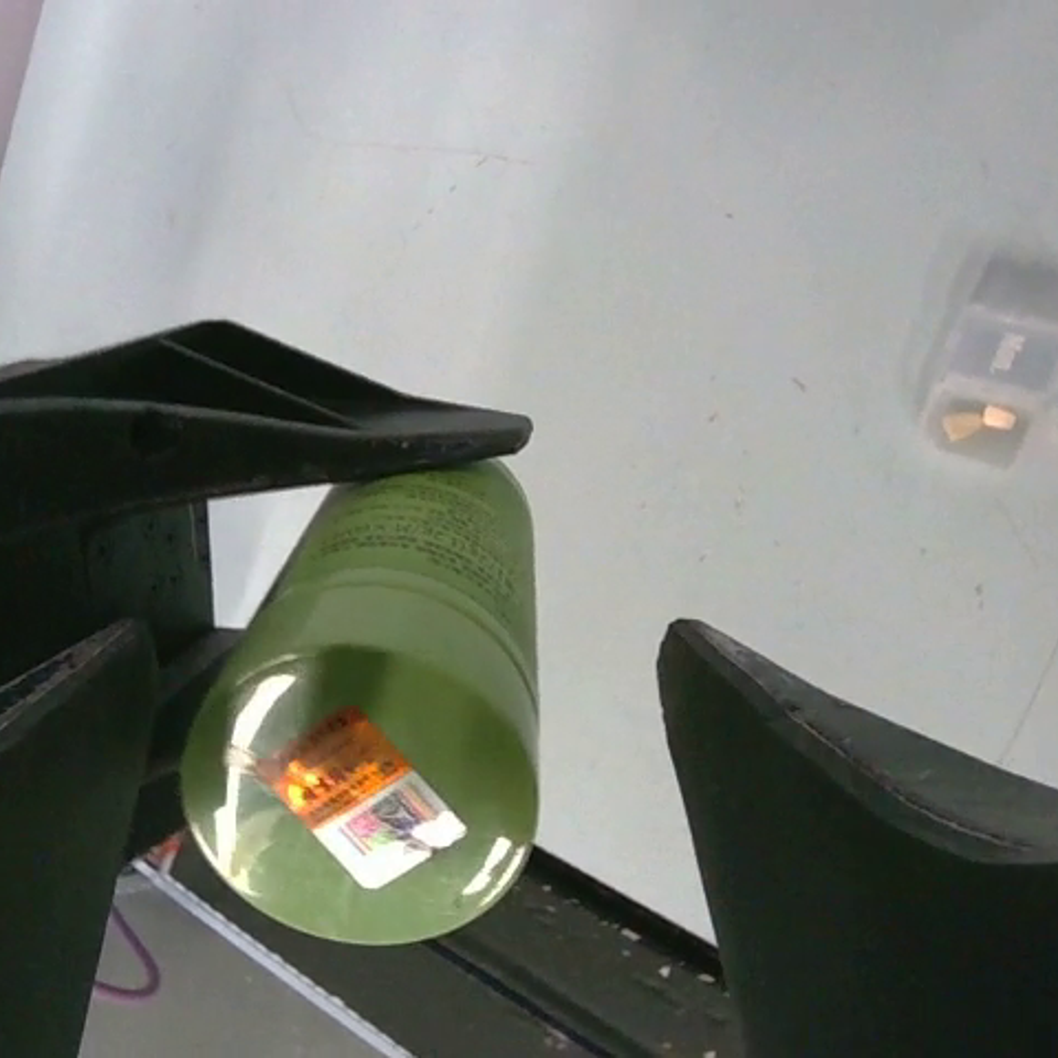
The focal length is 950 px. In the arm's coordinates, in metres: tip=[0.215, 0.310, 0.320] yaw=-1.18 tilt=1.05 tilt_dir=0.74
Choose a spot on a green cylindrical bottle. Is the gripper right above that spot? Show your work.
Green cylindrical bottle: pixel (360, 759)
Spot straight below the gripper: (407, 642)
Error right in the picture ≈ 0.010 m (measured in the arm's xy plane; from this camera angle, the point appears left of the landing spot)
Error up in the picture ≈ -0.014 m
Picture right, in the arm's axes = (cos(yaw), sin(yaw)) = (cos(-1.18), sin(-1.18)) = (0.381, -0.925)
Picture up, in the arm's axes = (-sin(yaw), cos(yaw)) = (0.925, 0.381)
Move = error right * picture right + error up * picture up = 0.010 * (0.381, -0.925) + (-0.014) * (0.925, 0.381) = (-0.009, -0.015) m
Target = tip + move = (0.215, 0.310) + (-0.009, -0.015) = (0.206, 0.295) m
Distance to move = sqrt((-0.009)^2 + (-0.015)^2) = 0.017 m
Lined up (within 0.02 m)? 0.017 < 0.02, so yes
